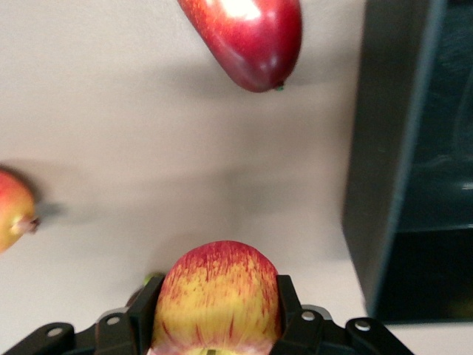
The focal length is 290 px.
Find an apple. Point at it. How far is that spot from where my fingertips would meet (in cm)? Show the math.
Where the fingertips would meet: pixel (220, 289), depth ~ 16.4 cm
Apple: pixel (217, 307), depth ~ 12.0 cm
Ahead = object depth - fingertip depth = 12.0 - 16.4 = -4.4 cm
Right of the fingertips ~ 0.1 cm
Down from the fingertips ~ -0.9 cm
Straight-line distance = sqrt(ahead**2 + right**2 + down**2) = sqrt((-4.4)**2 + 0.1**2 + (-0.9)**2) = 4.5 cm
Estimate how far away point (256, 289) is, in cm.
12.8
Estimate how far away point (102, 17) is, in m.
0.208
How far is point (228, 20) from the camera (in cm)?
16.2
